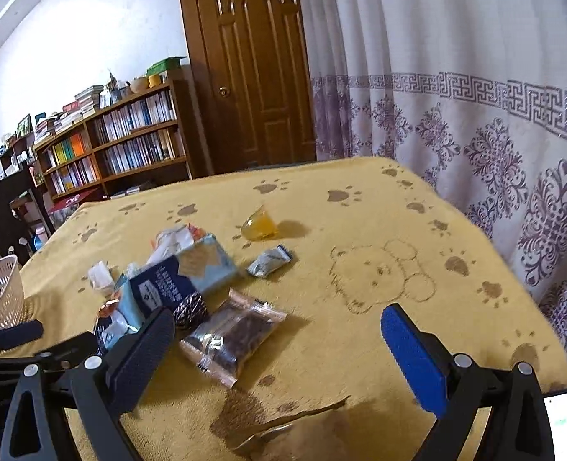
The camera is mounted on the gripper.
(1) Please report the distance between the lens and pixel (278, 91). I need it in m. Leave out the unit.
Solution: 1.557
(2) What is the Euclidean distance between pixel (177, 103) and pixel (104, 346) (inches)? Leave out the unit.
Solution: 64.8
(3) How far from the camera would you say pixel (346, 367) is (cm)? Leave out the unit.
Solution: 17.3
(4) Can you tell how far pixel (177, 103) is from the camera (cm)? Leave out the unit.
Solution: 142.2
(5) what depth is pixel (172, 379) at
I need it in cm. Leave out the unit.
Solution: 17.6
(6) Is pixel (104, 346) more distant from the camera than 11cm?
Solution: Yes.
